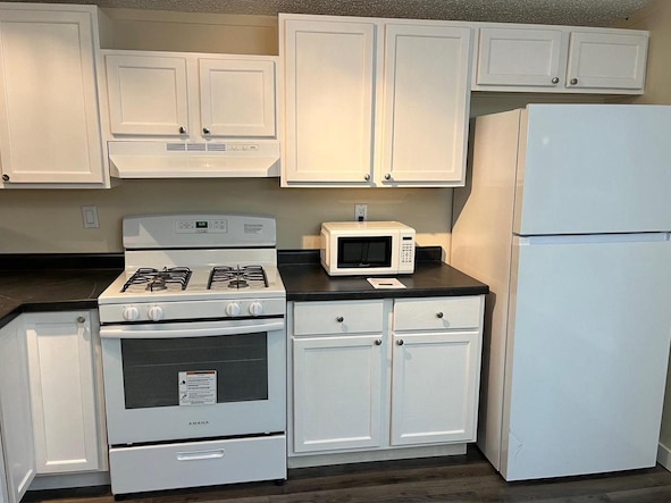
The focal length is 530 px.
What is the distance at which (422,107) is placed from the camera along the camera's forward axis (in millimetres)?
2499

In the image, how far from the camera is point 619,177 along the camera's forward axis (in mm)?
2234

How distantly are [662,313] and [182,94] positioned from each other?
7.73 feet

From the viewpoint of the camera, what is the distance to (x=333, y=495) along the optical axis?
2.36 metres

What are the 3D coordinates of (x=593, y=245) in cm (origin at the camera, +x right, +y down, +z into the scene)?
(110, -2, 227)

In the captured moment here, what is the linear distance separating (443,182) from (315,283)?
800 mm

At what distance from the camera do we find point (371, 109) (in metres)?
2.47

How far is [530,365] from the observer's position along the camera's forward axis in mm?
2331

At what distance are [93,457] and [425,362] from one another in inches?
59.6

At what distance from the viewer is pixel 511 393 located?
2.35m

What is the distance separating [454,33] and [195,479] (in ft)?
7.60

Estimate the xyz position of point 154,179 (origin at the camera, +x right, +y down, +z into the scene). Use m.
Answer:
(-0.91, -0.36, 2.69)

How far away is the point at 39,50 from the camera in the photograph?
87.8 inches

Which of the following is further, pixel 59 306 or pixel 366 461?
pixel 366 461

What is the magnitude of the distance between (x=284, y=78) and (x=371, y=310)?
1.11 m

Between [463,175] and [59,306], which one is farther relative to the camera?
[463,175]

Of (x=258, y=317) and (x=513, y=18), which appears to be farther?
(x=513, y=18)

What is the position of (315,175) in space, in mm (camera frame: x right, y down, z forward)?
(-96, -357, 2498)

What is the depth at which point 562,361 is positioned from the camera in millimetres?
2347

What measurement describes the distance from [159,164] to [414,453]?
6.03ft

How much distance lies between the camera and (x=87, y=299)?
84.8 inches
